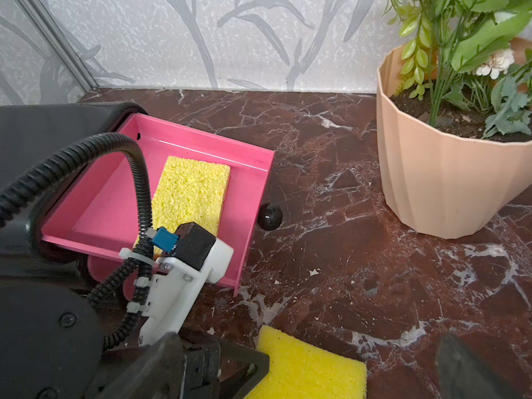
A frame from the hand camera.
<question>Is the yellow sponge at <309, 397> inside 12 centimeters of the manipulator's finger tips? Yes or no?</question>
<answer>no</answer>
